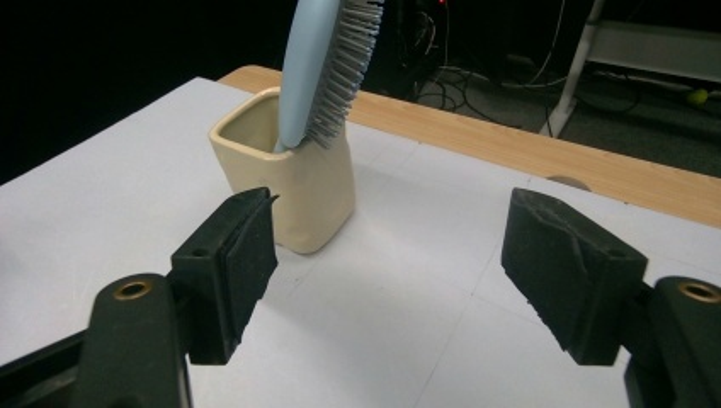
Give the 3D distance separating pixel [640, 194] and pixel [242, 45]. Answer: 121.9 cm
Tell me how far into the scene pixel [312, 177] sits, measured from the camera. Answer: 25.9 cm
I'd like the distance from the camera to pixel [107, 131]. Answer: 49.7 cm
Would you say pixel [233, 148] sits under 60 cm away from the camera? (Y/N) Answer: Y
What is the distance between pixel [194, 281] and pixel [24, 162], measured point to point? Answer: 106.9 cm
